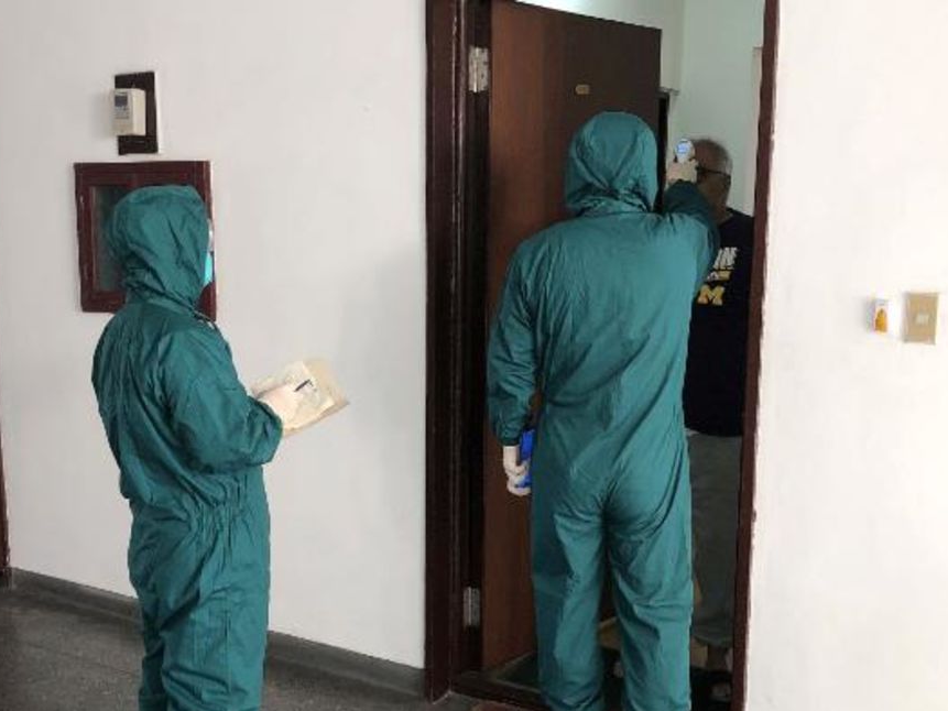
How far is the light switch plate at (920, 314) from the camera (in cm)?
216.6
